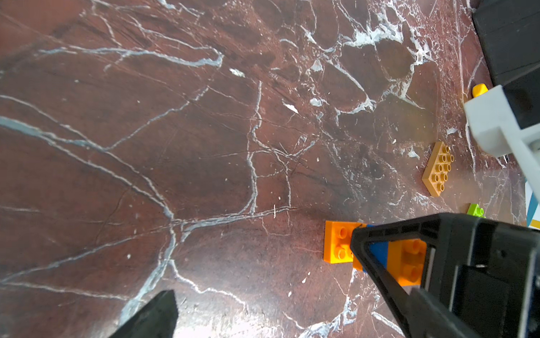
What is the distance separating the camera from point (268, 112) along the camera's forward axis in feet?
0.61

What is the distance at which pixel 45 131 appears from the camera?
126 mm

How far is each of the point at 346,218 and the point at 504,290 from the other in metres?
0.13

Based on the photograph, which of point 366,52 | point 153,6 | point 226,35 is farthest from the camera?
point 366,52

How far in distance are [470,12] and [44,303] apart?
630 mm

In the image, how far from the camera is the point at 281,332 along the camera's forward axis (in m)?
0.18

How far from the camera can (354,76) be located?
0.773 feet

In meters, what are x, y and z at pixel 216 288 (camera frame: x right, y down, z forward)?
(-0.034, 0.072, 0.160)

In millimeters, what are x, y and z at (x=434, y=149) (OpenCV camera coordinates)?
(220, -24, 300)

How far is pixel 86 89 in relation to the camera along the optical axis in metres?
0.13

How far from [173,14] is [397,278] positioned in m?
0.21

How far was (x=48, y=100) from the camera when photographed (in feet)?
0.42

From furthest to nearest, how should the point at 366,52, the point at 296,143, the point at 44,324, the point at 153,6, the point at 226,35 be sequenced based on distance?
the point at 366,52 > the point at 296,143 > the point at 226,35 > the point at 153,6 > the point at 44,324

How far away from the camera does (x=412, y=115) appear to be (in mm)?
284

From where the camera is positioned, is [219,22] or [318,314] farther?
[318,314]

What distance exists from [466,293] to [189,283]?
145 millimetres

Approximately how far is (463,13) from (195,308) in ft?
1.82

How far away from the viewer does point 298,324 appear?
0.19m

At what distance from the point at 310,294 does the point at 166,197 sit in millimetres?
132

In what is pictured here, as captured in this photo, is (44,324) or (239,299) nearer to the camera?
(44,324)

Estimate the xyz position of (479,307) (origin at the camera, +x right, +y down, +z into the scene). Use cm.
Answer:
(8.7, 5.4, 9.3)

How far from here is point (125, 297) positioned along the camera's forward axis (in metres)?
0.14

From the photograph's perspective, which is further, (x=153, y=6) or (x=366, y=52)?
(x=366, y=52)
